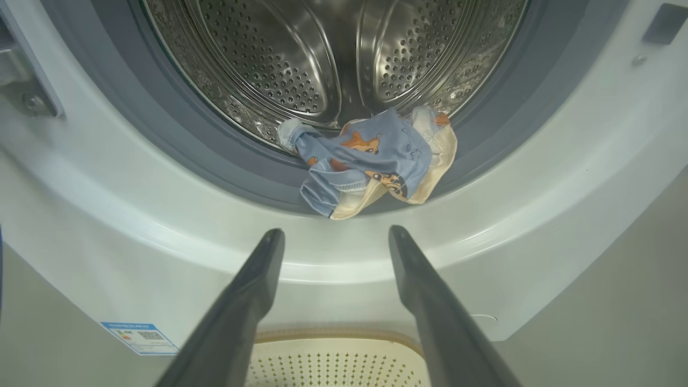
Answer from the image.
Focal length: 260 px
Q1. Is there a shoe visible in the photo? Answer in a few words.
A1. No, there isn't one.

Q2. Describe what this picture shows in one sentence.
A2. A gripper's two dark fingers point toward the open door of a white front-loading washing machine, where a crumpled blue and cream cloth lies over the rim and a perforated basket sits below.

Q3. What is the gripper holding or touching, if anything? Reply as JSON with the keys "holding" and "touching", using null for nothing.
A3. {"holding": null, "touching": null}

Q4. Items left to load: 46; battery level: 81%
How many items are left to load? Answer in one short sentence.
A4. There are 46 items left to load.

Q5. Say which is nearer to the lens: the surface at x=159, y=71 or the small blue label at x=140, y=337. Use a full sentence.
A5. Weighing the surface at x=159, y=71 against the small blue label at x=140, y=337 for camera distance, the nearer is the surface at x=159, y=71.

